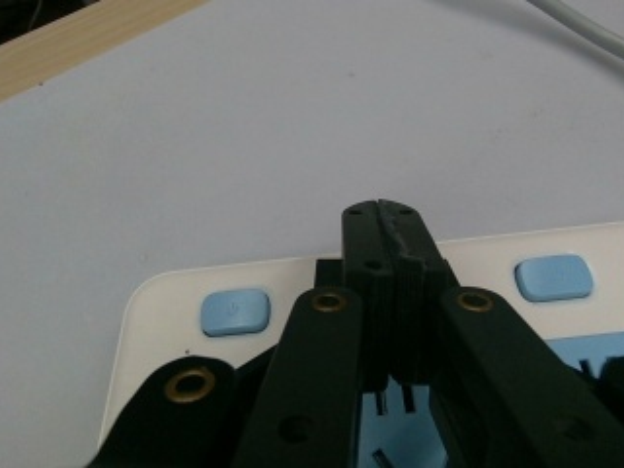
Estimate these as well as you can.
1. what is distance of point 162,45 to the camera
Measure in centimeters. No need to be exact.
From where the picture was taken, point 162,45 is about 23 cm away.
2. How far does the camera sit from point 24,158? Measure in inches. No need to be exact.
From the lens, point 24,158 is about 8 in away.
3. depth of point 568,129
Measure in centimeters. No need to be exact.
The camera is separated from point 568,129 by 16 cm.
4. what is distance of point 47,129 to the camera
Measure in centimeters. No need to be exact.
Relative to the camera, point 47,129 sits at a depth of 21 cm.
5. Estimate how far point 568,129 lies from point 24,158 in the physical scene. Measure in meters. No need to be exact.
In the real scene, point 24,158 and point 568,129 are separated by 0.24 m, point to point.
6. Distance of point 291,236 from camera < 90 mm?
No.
